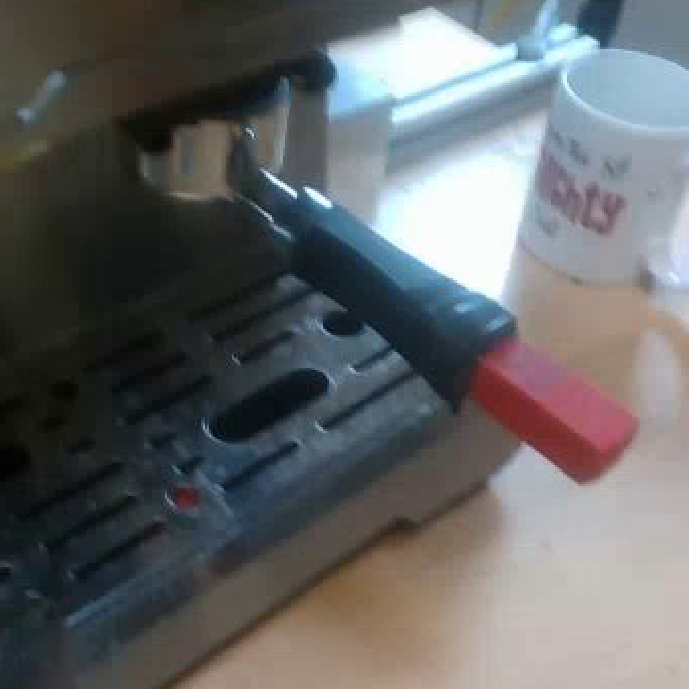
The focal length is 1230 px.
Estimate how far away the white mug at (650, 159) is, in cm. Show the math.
True size ~ 11.6 cm
Edges: (620, 279), (675, 65)
Size in the image = sqrt((675 - 620)**2 + (279 - 65)**2) = 221 px
Depth = focal length * true size / size in the image = 1230 * 11.6 / 221 = 64.6 cm
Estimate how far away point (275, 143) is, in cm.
39.2
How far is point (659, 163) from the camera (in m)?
0.602
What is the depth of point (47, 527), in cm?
40.4
